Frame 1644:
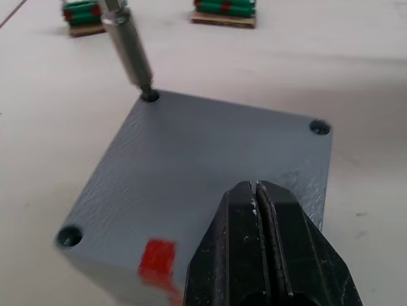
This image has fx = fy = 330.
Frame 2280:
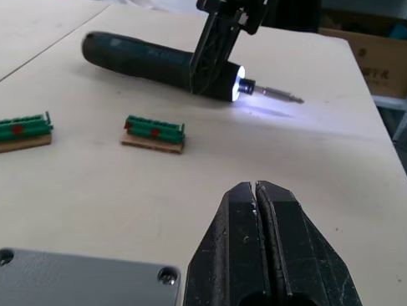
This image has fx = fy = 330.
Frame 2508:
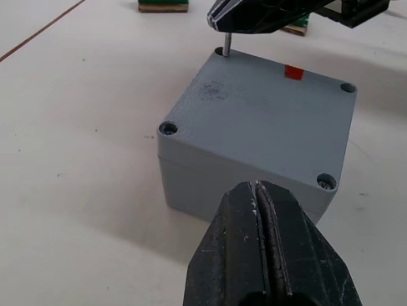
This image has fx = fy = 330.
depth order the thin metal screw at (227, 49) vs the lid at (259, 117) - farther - The thin metal screw
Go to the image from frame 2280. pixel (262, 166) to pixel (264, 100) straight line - 11.5cm
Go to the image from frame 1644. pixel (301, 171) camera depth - 10.8cm
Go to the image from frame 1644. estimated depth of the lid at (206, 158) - 11.6cm
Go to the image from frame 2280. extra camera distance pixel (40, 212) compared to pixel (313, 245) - 15.0cm
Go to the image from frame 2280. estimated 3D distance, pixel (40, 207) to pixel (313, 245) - 20.1cm
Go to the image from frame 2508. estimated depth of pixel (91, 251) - 15.7cm
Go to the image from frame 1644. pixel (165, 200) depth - 10.7cm
